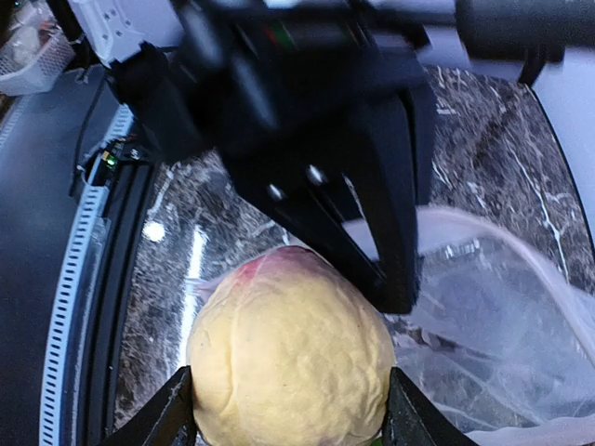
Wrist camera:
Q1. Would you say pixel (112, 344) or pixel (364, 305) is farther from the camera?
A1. That would be pixel (112, 344).

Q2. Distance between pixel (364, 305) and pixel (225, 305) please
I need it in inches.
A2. Best guess: 1.7 inches.

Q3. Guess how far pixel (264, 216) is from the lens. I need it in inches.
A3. About 15.9 inches from the camera.

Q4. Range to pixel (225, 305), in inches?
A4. The camera is 3.5 inches from pixel (225, 305).

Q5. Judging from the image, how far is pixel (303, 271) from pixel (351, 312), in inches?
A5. Just about 0.8 inches.

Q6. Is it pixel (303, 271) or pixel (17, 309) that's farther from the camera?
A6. Pixel (17, 309), I'd say.

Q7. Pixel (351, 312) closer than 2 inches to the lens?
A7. no

